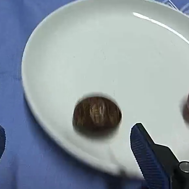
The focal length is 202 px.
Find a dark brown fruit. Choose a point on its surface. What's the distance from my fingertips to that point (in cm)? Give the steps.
Where the fingertips would meet: at (67, 126), depth ≈ 13.1 cm
Dark brown fruit: at (97, 115), depth ≈ 16.9 cm
Ahead = object depth - fingertip depth = 16.9 - 13.1 = 3.8 cm
Right of the fingertips ≈ 2.5 cm
Down from the fingertips ≈ 0.1 cm
Total distance = √(ahead² + right² + down²) = √(3.8² + 2.5² + 0.1²) = 4.5 cm
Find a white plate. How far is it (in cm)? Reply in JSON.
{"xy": [133, 34], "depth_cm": 27.3}
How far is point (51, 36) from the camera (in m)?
0.250
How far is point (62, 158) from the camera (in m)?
0.176
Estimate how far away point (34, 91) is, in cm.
18.8
